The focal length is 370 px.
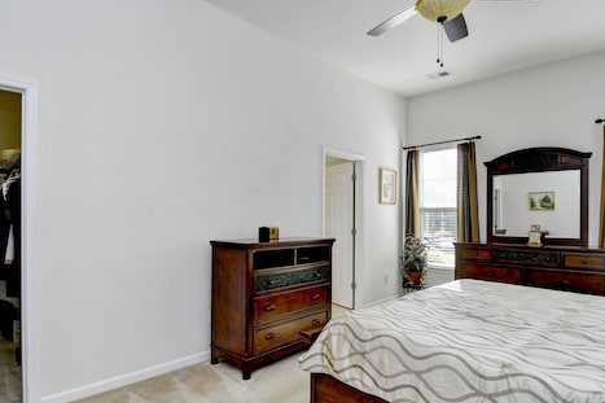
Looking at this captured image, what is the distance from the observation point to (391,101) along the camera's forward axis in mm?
5568

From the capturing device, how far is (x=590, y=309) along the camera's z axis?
2284 millimetres

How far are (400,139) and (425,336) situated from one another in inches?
172

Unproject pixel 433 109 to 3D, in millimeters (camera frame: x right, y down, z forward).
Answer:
(1931, -1347, 5495)

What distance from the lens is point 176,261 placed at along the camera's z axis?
10.1ft

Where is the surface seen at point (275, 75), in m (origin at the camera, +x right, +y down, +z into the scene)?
(-0.28, -1.30, 3.92)

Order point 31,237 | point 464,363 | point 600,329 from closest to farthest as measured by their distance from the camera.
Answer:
1. point 464,363
2. point 600,329
3. point 31,237

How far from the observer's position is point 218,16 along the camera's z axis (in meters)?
3.42

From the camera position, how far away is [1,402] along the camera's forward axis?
246 cm

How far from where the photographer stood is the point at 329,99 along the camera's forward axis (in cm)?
458

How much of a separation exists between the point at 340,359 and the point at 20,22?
2.80 m

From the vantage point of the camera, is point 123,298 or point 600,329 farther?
point 123,298

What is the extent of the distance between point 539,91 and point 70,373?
5451 mm

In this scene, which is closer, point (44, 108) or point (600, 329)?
point (600, 329)

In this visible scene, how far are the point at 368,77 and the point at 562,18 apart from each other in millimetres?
2173

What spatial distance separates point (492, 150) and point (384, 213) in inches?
64.3

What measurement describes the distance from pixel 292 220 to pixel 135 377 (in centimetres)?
204

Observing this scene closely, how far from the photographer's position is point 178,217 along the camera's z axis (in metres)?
3.10

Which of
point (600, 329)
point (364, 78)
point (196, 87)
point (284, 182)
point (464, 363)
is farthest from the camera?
point (364, 78)

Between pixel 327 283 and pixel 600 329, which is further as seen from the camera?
pixel 327 283

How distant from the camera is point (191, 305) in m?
3.17

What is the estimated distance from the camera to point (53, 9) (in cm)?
253

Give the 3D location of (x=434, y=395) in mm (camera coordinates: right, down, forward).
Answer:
(563, 827, 1552)
